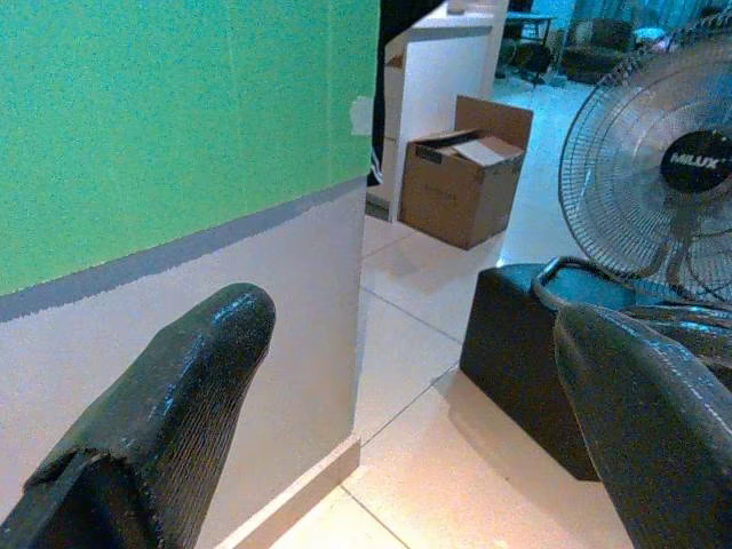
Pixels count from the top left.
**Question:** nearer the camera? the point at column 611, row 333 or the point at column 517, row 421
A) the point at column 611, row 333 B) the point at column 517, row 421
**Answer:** A

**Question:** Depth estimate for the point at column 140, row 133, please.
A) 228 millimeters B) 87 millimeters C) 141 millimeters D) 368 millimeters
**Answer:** D

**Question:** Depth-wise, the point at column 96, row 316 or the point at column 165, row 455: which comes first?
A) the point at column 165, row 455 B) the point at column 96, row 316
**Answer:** A

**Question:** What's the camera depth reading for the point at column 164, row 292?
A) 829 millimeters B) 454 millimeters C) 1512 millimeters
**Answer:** B

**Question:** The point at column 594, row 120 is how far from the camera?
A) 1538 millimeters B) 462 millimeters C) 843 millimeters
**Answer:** C

